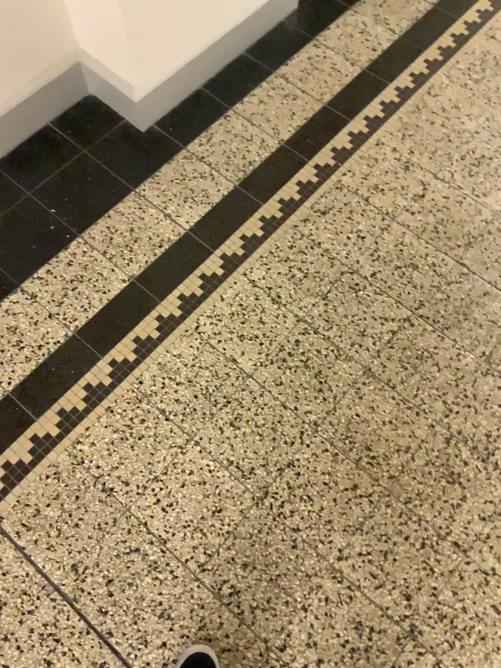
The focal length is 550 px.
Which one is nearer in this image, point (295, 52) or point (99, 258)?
point (99, 258)

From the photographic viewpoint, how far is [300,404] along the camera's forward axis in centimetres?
130

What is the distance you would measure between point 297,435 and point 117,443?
1.35ft

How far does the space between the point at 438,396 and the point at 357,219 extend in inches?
20.9

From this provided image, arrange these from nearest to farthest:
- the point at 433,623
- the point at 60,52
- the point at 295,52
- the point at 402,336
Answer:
the point at 433,623
the point at 402,336
the point at 60,52
the point at 295,52

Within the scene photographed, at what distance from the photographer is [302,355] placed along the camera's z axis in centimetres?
135

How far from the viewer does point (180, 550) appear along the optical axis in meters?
1.17

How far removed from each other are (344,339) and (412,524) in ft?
1.48

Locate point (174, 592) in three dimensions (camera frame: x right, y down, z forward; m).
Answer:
(-0.15, 0.55, 1.13)

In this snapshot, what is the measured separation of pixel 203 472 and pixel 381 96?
1256 mm

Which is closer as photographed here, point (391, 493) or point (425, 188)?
point (391, 493)

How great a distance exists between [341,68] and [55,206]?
999 mm

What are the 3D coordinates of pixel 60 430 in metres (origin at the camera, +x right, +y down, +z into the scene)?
(-0.44, 0.24, 1.27)

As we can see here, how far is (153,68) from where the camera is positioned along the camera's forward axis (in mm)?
1521

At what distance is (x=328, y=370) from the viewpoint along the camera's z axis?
52.7 inches

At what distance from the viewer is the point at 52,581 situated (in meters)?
1.14

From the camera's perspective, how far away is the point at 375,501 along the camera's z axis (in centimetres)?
121

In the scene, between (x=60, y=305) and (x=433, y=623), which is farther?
(x=60, y=305)

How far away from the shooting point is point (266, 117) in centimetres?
167

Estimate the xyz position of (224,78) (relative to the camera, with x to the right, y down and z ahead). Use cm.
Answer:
(-8, -78, 174)

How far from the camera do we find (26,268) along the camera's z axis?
1436 mm

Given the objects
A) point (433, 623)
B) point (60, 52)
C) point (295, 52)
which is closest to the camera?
point (433, 623)

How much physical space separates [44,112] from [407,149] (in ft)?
3.49
